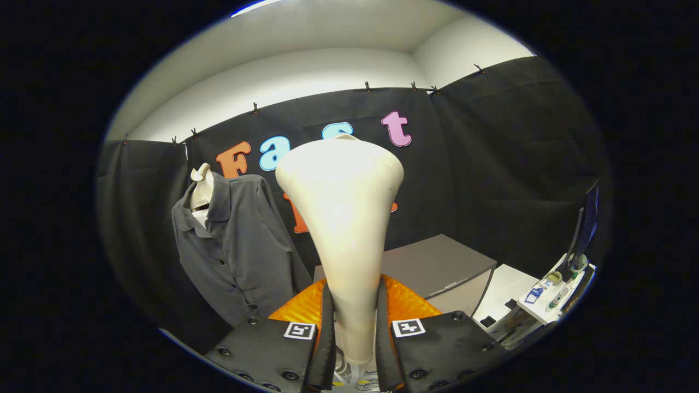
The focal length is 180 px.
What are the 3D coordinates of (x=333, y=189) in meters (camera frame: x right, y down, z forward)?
(-0.013, -0.007, 0.109)

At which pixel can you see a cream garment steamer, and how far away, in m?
[344, 218], 0.108 m

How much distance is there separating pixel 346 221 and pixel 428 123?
1.325 meters

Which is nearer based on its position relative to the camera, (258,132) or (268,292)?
(268,292)

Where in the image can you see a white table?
(546, 300)

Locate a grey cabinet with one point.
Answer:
(437, 265)

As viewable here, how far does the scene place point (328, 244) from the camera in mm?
110

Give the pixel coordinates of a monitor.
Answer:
[584,224]

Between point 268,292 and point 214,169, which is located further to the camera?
point 214,169

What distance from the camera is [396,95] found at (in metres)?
1.071

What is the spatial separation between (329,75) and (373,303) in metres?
1.609

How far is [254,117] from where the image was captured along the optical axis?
0.944 m

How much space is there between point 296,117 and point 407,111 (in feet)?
2.557

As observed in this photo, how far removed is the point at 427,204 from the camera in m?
1.160

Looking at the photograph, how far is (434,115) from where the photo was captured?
3.660 ft

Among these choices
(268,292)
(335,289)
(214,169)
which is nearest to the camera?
(335,289)

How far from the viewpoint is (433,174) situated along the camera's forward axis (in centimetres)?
114.1

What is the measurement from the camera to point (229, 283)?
1.185 ft

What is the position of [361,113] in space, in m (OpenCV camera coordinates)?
(0.045, -0.656, 1.042)

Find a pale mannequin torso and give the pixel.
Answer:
(202, 188)

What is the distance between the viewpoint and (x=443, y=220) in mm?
1184

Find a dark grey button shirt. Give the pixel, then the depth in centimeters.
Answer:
[240,245], 38.6 centimeters

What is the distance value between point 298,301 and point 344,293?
32mm
